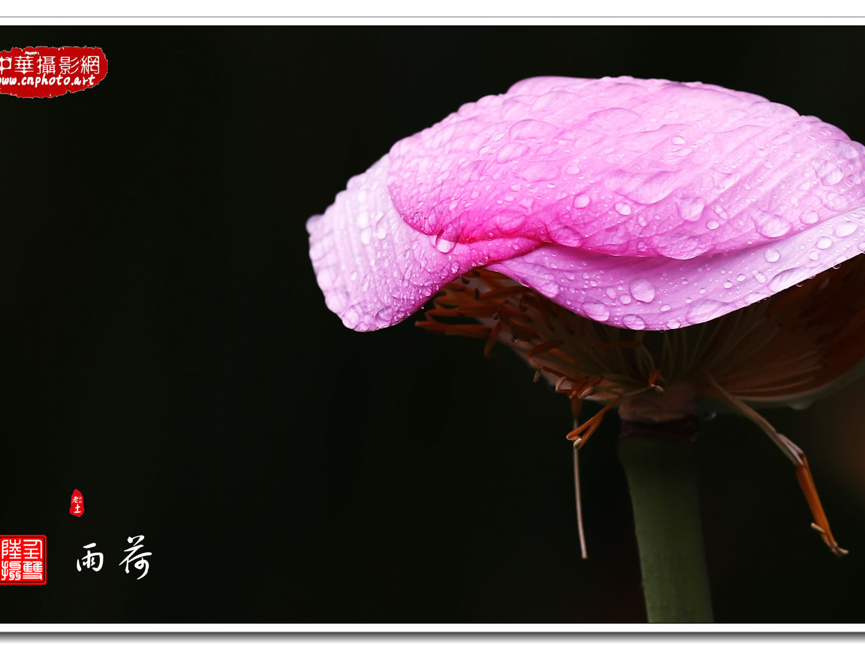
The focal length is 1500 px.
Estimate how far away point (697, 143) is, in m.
0.227
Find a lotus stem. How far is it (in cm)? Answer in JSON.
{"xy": [667, 519], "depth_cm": 25.9}
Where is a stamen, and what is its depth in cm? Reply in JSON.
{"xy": [794, 460], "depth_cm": 25.7}
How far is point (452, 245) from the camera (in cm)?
22.1
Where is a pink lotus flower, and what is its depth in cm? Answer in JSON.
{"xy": [634, 245], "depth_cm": 21.7}
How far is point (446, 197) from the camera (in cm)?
22.7
